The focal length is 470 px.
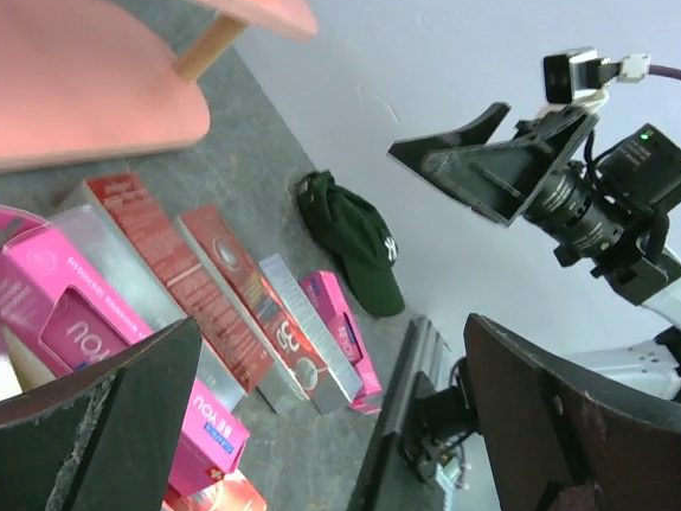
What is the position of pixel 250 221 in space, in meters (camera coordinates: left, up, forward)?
(0.110, 0.041, 0.565)

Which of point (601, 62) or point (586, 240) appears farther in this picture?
point (586, 240)

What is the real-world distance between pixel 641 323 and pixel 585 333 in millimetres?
94

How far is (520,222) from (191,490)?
745 millimetres

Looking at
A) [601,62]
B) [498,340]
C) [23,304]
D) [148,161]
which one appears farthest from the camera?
[148,161]

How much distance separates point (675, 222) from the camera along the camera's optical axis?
77.6cm

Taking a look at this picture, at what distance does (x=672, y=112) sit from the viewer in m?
0.733

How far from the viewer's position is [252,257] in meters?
0.526

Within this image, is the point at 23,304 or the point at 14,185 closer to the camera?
the point at 23,304

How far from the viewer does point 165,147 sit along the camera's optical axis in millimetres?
466

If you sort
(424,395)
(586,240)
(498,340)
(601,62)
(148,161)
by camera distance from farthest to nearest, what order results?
(424,395) > (148,161) > (586,240) > (601,62) > (498,340)

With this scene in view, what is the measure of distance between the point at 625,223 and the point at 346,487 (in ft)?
1.169

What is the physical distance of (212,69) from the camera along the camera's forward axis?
2.333 ft

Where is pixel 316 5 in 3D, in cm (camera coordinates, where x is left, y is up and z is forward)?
(4.2, 44.1, 82.5)

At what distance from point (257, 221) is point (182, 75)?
0.625 feet

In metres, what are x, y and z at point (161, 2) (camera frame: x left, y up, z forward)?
(0.269, 0.378, 0.697)

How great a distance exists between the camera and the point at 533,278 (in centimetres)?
86.4

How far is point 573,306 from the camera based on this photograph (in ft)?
2.823

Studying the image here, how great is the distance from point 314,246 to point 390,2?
17.71 inches

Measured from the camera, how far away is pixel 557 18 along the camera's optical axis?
74.2 cm

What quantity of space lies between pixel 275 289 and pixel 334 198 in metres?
0.286

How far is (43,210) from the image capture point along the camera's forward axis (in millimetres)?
332

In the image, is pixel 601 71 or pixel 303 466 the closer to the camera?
pixel 601 71
